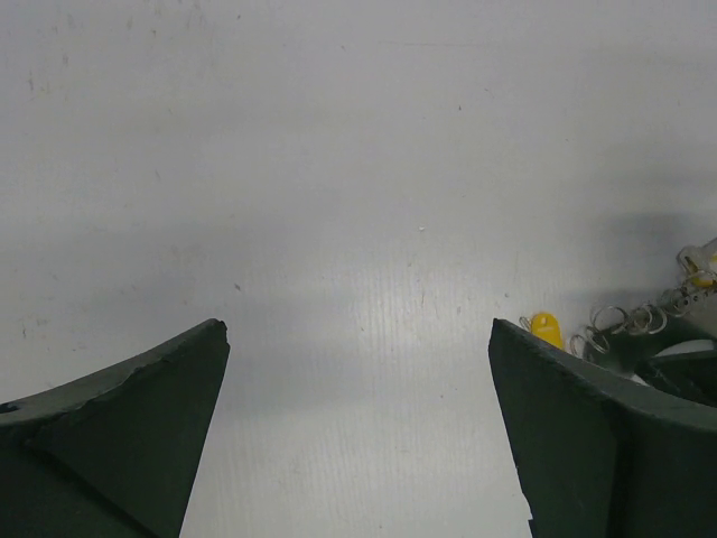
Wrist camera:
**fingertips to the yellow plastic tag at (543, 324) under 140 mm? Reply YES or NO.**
NO

